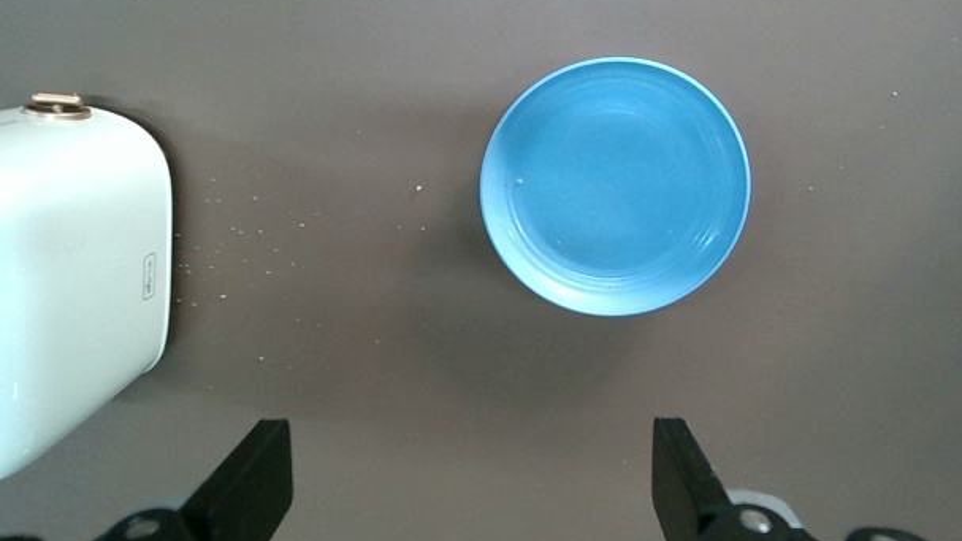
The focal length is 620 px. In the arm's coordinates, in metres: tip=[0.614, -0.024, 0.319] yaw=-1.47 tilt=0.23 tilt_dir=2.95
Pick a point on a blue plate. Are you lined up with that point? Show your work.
Blue plate: at (614, 183)
Going straight down, the gripper lands at: (525, 154)
Error right in the image ≈ 0.068 m
Error up in the image ≈ -0.023 m
Image right, in the arm's axes = (cos(yaw), sin(yaw)) = (cos(-1.47), sin(-1.47)) = (0.101, -0.995)
Image up, in the arm's axes = (-sin(yaw), cos(yaw)) = (0.995, 0.101)
Move = error right × image right + error up × image up = 0.068 × (0.101, -0.995) + (-0.023) × (0.995, 0.101) = (-0.016, -0.070) m
New position = tip + move = (0.614, -0.024) + (-0.016, -0.070) = (0.598, -0.094) m
Distance to move = √((-0.016)² + (-0.070)²) = 0.072 m
Lined up (within 0.02 m)? 0.072 ≥ 0.02, so no
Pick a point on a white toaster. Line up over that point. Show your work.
White toaster: at (86, 191)
Going straight down, the gripper lands at: (525, 154)
Error right in the image ≈ -0.279 m
Error up in the image ≈ 0.000 m
Image right, in the arm's axes = (cos(yaw), sin(yaw)) = (cos(-1.47), sin(-1.47)) = (0.101, -0.995)
Image up, in the arm's axes = (-sin(yaw), cos(yaw)) = (0.995, 0.101)
Move = error right × image right + error up × image up = -0.279 × (0.101, -0.995) + 0.000 × (0.995, 0.101) = (-0.028, 0.278) m
New position = tip + move = (0.614, -0.024) + (-0.028, 0.278) = (0.586, 0.254) m
Distance to move = √((-0.028)² + 0.278²) = 0.279 m
Lined up before the move (within 0.02 m)? 0.279 ≥ 0.02, so no
